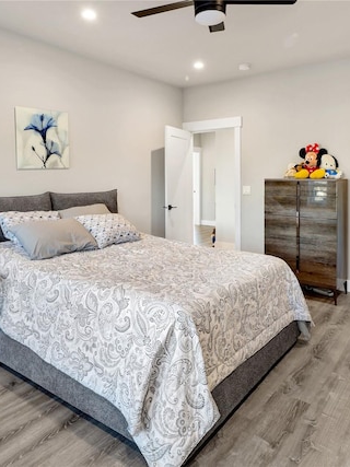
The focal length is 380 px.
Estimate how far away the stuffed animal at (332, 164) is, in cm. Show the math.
Edges: (330, 154), (330, 178)
Real span ≈ 27.5 cm
Span in pixels = 178 − 154 = 24 px
Distance from the camera = focal length × real span / span in pixels = 380 × 27.5 / 24 = 435.4 cm
